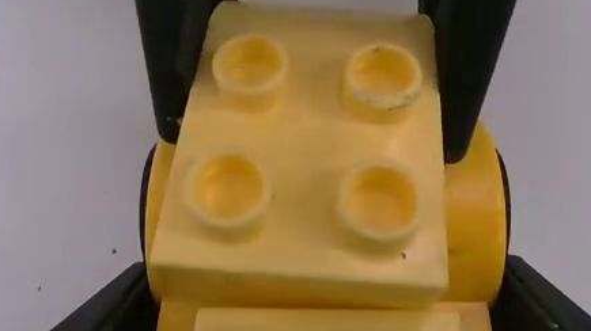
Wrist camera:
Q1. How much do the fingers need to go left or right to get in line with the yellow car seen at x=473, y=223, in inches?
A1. right: 0.9 inches

